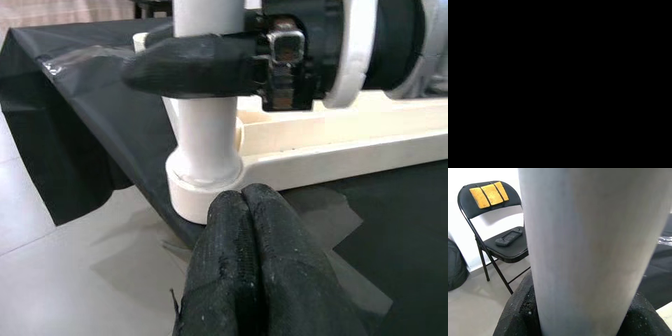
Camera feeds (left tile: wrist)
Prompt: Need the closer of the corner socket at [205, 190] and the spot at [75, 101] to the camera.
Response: The corner socket at [205, 190].

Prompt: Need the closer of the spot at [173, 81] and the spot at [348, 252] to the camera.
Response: The spot at [173, 81].

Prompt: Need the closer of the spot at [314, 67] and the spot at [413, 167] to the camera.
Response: The spot at [314, 67].

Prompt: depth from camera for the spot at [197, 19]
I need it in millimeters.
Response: ~121 millimeters.

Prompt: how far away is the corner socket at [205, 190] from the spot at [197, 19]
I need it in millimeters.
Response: ~111 millimeters.

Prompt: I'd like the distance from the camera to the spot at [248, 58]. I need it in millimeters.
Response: ~117 millimeters.

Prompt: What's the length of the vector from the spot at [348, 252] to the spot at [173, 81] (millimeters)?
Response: ~172 millimeters.

